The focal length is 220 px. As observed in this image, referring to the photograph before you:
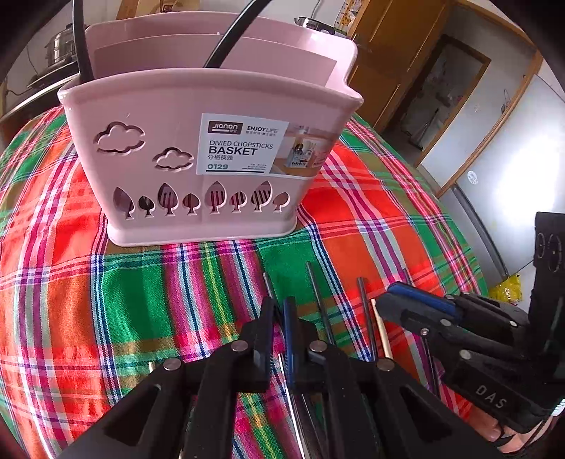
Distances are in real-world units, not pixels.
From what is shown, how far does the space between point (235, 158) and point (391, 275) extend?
6.28 inches

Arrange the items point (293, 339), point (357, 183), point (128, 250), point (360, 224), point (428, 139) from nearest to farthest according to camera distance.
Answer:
1. point (293, 339)
2. point (128, 250)
3. point (360, 224)
4. point (357, 183)
5. point (428, 139)

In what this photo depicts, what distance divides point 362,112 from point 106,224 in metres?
1.657

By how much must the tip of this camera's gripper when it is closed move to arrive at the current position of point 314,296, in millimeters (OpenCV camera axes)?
(23, -2, 13)

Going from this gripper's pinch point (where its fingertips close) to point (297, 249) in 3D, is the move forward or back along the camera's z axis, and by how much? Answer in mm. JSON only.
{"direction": "forward", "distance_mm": 29}

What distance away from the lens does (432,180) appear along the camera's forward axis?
2.142m

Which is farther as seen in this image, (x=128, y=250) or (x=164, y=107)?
(x=128, y=250)

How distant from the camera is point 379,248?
186 millimetres

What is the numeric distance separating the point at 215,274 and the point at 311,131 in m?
0.098

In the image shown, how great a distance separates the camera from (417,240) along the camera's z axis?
211mm

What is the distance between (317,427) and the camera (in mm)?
96

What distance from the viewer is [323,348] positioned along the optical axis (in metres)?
0.077

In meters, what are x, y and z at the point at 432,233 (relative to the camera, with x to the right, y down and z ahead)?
(0.203, -0.018, 0.236)

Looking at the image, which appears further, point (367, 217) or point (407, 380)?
point (367, 217)

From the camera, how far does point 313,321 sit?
0.441 ft

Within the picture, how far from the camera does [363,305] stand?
15.0 centimetres

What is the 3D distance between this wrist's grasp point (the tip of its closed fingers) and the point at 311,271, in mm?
36

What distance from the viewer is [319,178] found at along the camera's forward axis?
0.701 feet

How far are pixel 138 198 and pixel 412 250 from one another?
0.243 m

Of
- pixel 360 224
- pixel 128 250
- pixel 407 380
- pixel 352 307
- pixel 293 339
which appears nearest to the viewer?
pixel 407 380

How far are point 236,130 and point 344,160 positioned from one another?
8.03 inches

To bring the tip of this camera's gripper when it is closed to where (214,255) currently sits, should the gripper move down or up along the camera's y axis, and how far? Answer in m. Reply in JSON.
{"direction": "up", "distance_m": 0.029}

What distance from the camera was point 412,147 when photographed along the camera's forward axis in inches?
108.91

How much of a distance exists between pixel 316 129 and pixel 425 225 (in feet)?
0.749

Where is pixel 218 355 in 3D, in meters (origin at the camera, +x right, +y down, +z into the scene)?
(-0.024, 0.042, 0.074)

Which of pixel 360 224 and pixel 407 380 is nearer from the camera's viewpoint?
pixel 407 380

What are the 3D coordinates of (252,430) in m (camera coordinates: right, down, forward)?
(-0.015, 0.102, 0.087)
